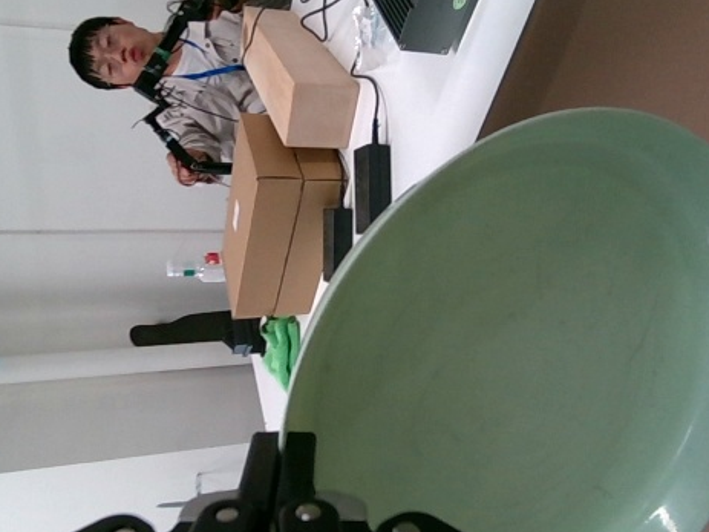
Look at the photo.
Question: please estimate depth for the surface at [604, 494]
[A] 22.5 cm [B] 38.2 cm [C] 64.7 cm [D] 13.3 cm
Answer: A

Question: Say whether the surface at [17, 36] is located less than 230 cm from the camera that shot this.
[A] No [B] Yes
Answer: B

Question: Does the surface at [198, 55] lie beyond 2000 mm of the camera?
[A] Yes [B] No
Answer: B

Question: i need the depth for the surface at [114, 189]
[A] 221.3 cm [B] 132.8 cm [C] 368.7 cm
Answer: A

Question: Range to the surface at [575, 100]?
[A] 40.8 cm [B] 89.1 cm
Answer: A

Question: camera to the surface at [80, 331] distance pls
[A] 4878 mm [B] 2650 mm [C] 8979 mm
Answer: B

